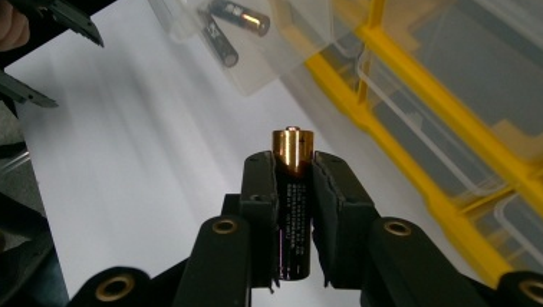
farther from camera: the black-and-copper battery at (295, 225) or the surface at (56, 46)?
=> From the camera's viewpoint, the farther of the black-and-copper battery at (295, 225) and the surface at (56, 46) is the surface at (56, 46).
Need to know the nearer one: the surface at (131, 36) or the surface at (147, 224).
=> From the camera's viewpoint, the closer of the surface at (131, 36) and the surface at (147, 224) is the surface at (147, 224).
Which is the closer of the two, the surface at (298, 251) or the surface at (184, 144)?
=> The surface at (298, 251) and the surface at (184, 144) differ in depth, and the closer of them is the surface at (298, 251).
